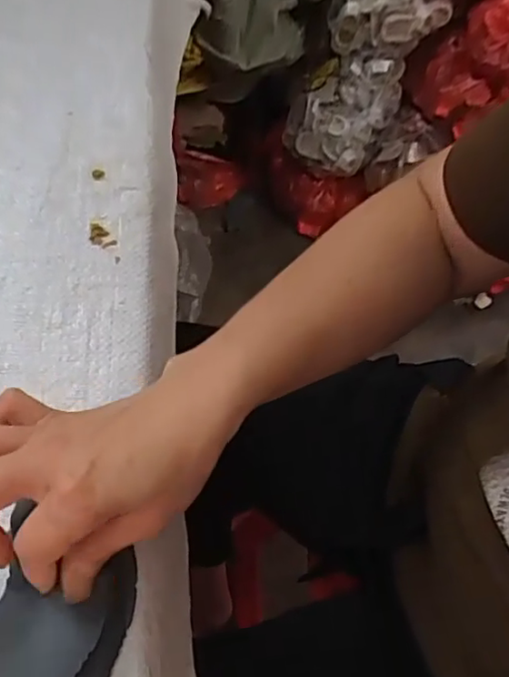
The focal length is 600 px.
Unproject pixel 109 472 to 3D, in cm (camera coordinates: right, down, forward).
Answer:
(-6.2, 5.7, 24.2)

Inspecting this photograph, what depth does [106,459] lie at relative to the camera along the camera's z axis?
0.245m

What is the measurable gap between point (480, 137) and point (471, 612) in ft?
0.842

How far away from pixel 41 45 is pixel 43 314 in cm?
24.5

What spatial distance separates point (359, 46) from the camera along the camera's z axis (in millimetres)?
1231

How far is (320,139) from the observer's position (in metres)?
1.260

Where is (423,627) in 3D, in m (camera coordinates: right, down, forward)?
(0.109, 0.189, 0.375)

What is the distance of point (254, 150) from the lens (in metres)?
1.471

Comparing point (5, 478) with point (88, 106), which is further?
point (88, 106)

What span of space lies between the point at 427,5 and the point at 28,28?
897 mm

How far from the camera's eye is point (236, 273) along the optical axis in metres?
1.298

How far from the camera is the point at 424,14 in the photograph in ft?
3.928

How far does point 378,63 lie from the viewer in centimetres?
125.8

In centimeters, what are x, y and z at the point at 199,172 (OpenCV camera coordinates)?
(-12.3, -33.2, 133.0)

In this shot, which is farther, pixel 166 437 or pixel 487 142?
pixel 487 142

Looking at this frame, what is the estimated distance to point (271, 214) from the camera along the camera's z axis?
4.611 feet

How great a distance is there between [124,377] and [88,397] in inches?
0.98

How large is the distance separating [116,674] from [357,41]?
1198 mm

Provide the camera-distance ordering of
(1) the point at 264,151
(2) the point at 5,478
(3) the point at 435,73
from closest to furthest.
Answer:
1. (2) the point at 5,478
2. (3) the point at 435,73
3. (1) the point at 264,151

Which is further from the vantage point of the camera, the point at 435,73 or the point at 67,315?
the point at 435,73

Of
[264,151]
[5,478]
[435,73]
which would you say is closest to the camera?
[5,478]

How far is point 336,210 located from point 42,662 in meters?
1.215

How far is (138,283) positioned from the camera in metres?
0.396
